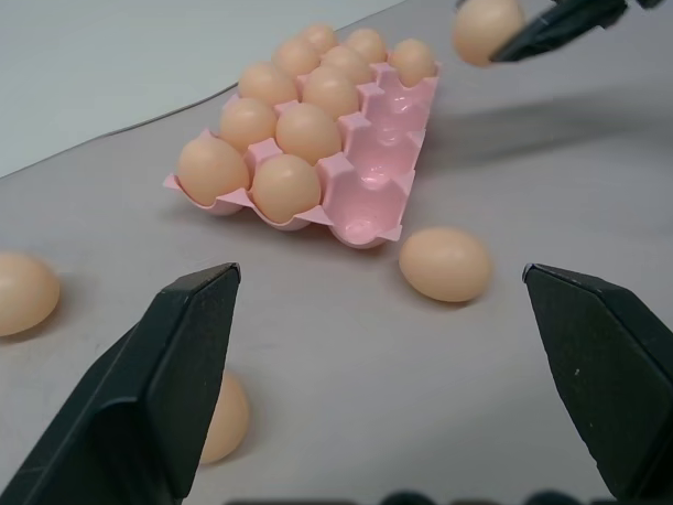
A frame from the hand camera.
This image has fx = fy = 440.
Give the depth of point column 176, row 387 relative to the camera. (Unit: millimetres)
67
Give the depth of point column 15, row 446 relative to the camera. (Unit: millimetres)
171
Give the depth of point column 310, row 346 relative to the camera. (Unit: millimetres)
206
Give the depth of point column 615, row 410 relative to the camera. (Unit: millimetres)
71
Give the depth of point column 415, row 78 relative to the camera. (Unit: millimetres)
350
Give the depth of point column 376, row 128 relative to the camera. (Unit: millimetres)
298
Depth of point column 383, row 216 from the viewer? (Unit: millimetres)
246
